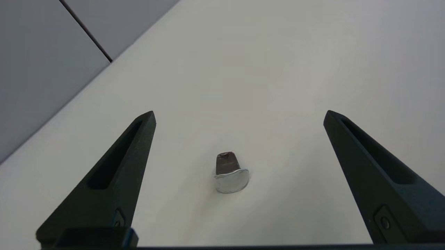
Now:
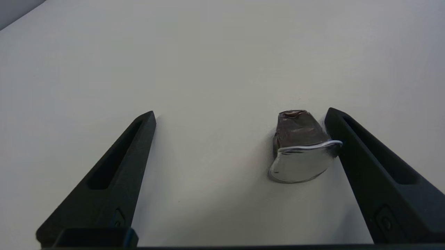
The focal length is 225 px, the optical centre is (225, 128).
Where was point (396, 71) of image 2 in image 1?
[294, 115]
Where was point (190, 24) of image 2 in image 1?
[168, 98]
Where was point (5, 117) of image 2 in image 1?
[61, 173]
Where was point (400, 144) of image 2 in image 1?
[295, 162]
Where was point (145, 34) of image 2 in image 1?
[140, 108]
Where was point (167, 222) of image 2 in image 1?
[164, 224]
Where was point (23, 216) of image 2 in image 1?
hidden
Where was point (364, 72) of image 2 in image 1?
[275, 118]
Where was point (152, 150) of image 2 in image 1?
[151, 182]
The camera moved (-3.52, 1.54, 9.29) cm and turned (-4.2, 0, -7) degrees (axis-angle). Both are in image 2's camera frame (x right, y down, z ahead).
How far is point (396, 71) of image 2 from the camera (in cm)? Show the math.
Same point in image 1: (294, 115)
Lens distortion: small
With the camera's turn undone = (294, 115) rotated by (4.2, 0, 7) degrees = (296, 107)
Disparity in x = 296 - 396 = -100 px
Pixels from centre = 296 - 225 = 71 px
Depth = (focal length * move right - pixels from centre * move ahead) / disparity = (225 * (-3.52) - 71 * 9.29) / (-100) = (-792 - 659.59) / (-100) = -1451.59 / (-100) = 14.5 cm
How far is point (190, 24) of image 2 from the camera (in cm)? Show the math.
Same point in image 1: (168, 98)
Lens distortion: small
With the camera's turn undone = (168, 98) rotated by (4.2, 0, 7) degrees = (172, 74)
Disparity in y = 74 - 24 = 50 px
Pixels from centre = 74 - 128 = -54 px
Depth = (focal length * move down - pixels from centre * move ahead) / disparity = (225 * 1.54 - (-54) * 9.29) / 50 = (346.5 - (-501.66)) / 50 = 848.16 / 50 = 17.0 cm
